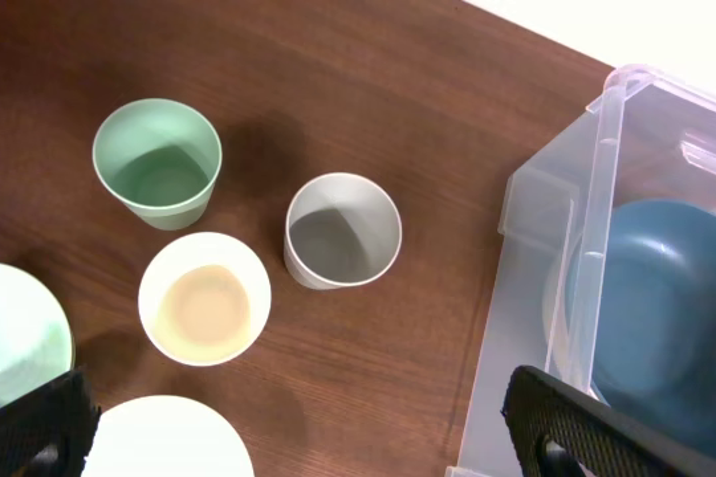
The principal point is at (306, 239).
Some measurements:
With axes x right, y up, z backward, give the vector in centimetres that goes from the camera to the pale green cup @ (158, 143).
-10.8, 7.1, -31.9
